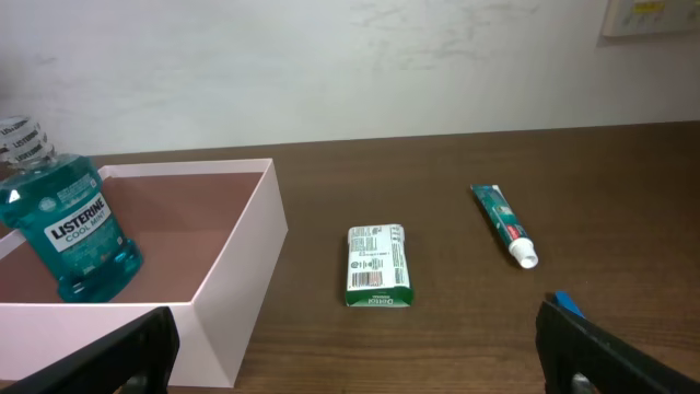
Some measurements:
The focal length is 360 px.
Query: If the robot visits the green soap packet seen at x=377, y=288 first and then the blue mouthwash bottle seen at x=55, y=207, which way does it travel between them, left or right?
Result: left
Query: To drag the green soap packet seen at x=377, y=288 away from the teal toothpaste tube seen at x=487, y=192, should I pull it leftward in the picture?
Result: yes
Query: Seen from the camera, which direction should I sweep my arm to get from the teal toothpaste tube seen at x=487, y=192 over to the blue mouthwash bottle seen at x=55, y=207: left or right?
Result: left
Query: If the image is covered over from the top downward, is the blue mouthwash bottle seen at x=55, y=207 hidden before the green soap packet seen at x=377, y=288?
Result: yes
